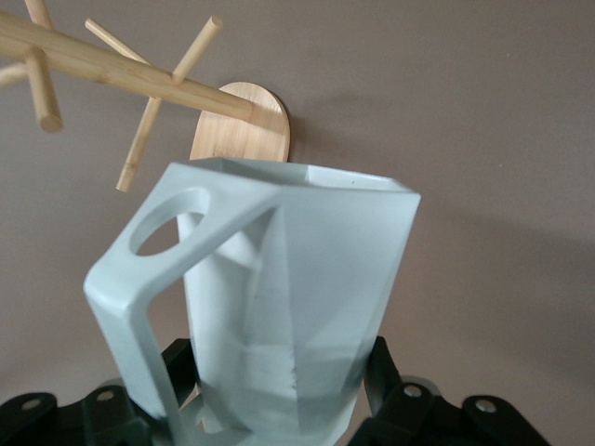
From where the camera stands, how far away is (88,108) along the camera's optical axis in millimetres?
551

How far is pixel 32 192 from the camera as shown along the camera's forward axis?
63.0 cm

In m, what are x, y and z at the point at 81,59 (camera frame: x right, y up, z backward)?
(-0.144, 0.111, -0.235)

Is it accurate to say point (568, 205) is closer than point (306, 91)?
Yes

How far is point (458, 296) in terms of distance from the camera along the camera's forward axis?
1.219ft

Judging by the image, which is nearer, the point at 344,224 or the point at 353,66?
the point at 344,224

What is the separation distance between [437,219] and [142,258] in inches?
13.29

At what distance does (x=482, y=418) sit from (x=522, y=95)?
0.33 metres

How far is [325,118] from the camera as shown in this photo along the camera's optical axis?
40.4cm

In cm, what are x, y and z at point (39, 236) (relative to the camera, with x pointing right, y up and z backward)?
(-46.6, -1.7, -63.7)

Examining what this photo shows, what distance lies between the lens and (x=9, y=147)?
639 millimetres

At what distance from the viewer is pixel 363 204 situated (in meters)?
0.10

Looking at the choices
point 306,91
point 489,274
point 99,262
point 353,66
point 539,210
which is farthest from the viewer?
point 306,91

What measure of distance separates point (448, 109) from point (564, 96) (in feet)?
0.31

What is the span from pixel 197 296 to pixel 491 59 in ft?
1.16

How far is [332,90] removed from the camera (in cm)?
39.7

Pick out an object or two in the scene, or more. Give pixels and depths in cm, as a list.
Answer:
- cup (279, 307): 10.6 cm

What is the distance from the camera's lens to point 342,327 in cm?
11.7
